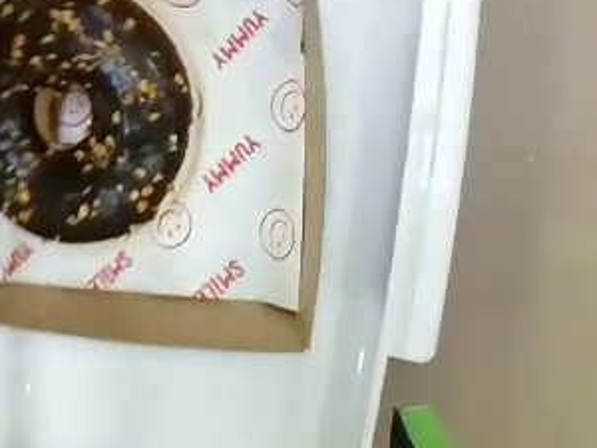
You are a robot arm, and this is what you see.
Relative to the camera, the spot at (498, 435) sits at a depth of 27 cm.
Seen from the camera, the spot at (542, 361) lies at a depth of 26 cm.
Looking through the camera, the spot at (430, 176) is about 23 cm away.
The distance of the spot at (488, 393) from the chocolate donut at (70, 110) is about 19 cm.
